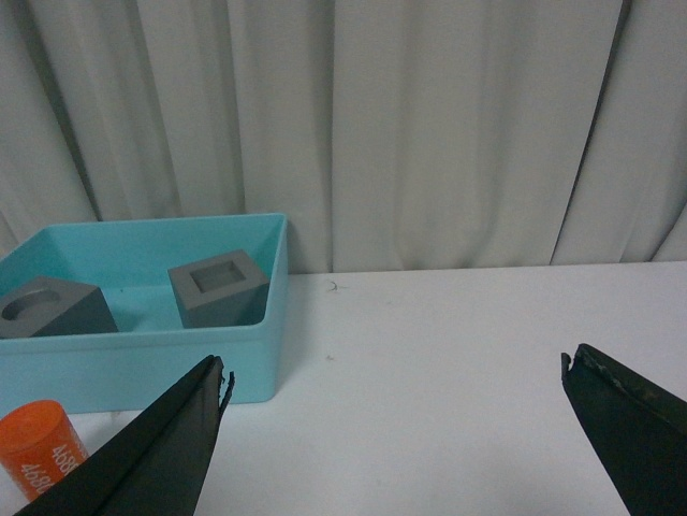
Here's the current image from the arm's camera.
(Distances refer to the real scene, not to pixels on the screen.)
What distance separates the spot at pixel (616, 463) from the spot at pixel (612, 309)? approx. 545 mm
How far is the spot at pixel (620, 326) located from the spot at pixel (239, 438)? approx. 460 mm
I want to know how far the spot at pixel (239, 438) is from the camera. approx. 393 mm
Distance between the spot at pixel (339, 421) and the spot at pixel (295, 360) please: approx. 97 mm
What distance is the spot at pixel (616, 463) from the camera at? approx. 85 mm
